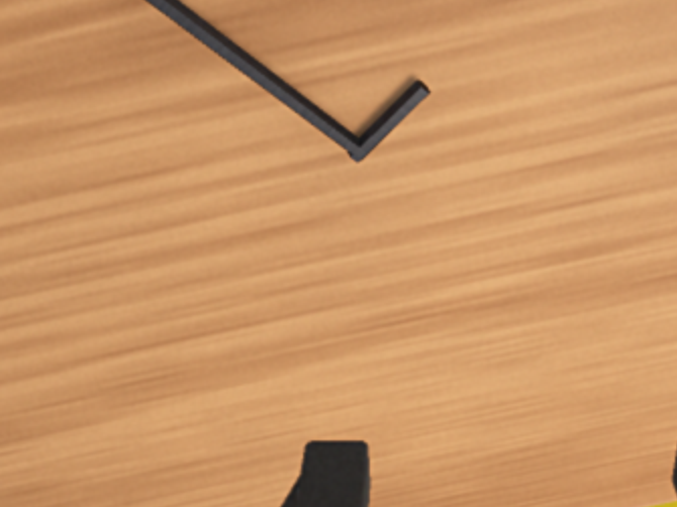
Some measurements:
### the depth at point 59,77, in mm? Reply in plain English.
Estimated at 232 mm.

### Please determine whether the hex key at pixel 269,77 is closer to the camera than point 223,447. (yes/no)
yes

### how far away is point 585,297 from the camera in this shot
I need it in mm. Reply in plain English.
Roughly 280 mm.

